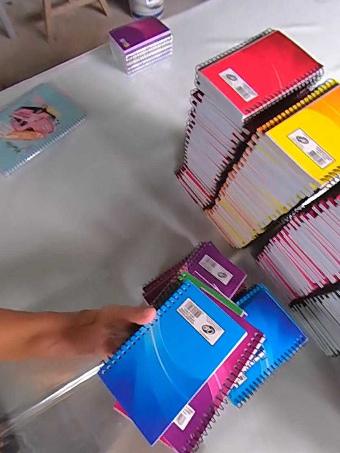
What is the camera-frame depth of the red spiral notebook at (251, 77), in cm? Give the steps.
Opposite edges: (214, 102), (305, 50)
True size across the view ≈ 12.6 cm
Size in the image = √((305 - 214)² + (102 - 50)²) = 105 px
Focal length ≈ 280 px
Depth = focal length × true size / size in the image = 280 × 12.6 / 105 = 33.6 cm
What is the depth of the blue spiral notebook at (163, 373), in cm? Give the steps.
Opposite edges: (221, 308), (125, 412)
True size across the view ≈ 14.2 cm
Size in the image = √((221 - 125)² + (412 - 308)²) = 142 px
Depth = focal length × true size / size in the image = 280 × 14.2 / 142 = 28.0 cm
